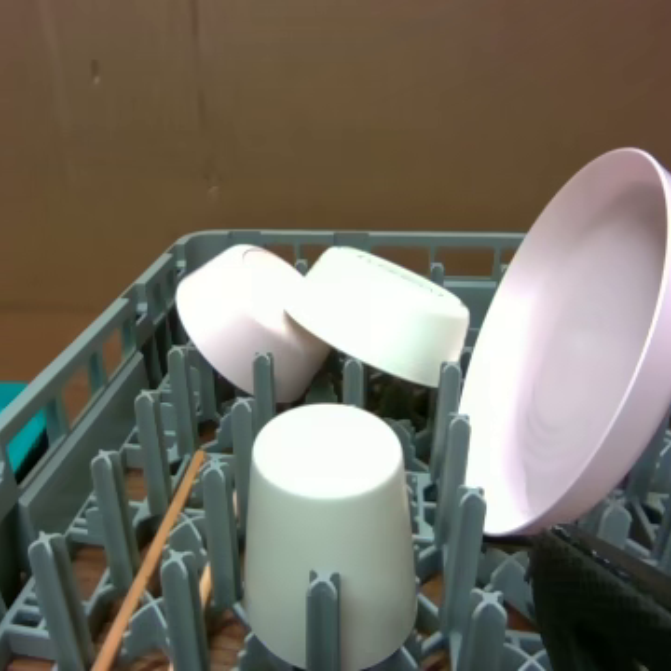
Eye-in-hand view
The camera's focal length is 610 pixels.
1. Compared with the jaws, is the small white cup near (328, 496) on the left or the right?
Right
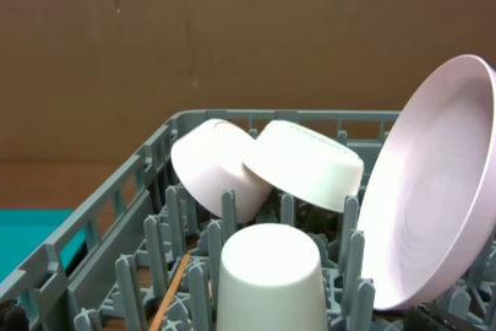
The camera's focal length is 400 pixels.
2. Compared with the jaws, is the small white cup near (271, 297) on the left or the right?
Right
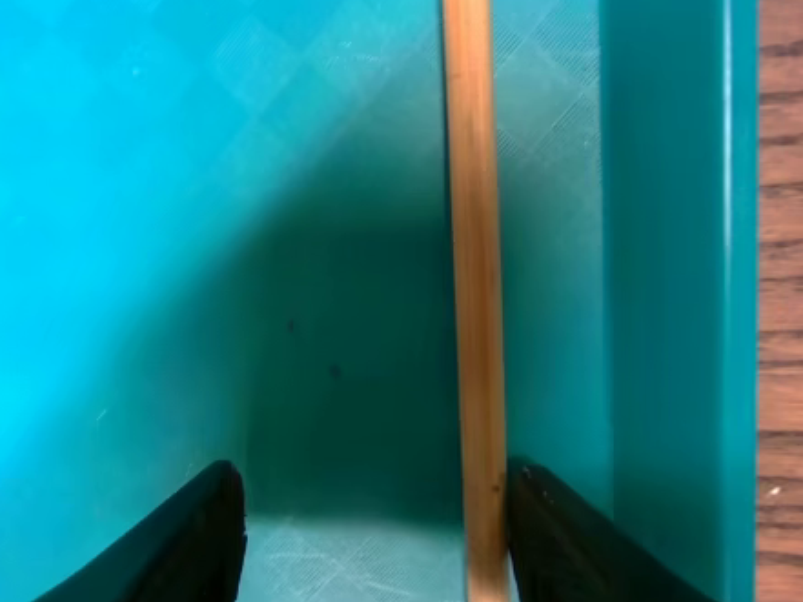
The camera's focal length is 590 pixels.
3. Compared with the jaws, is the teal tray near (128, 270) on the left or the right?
Left
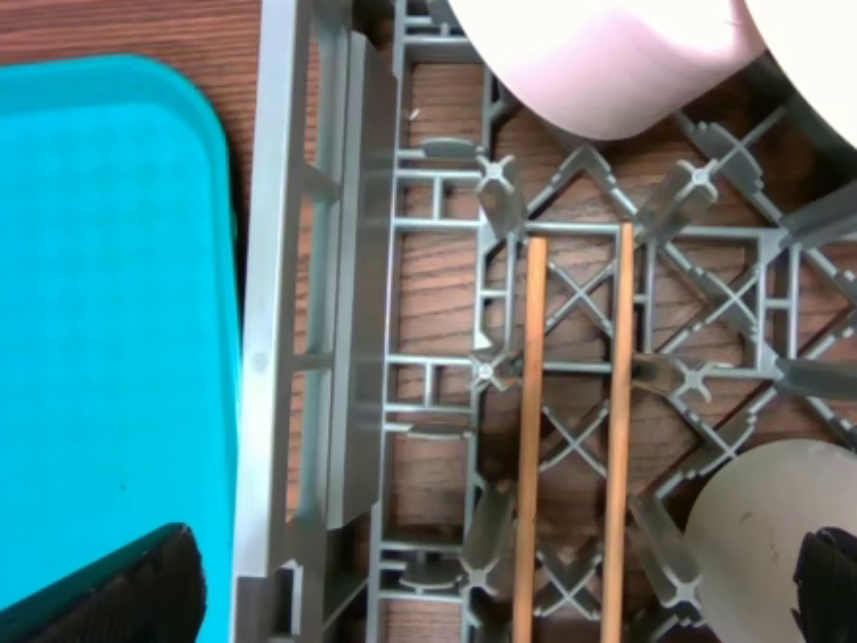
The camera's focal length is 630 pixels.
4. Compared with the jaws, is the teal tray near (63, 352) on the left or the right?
Left
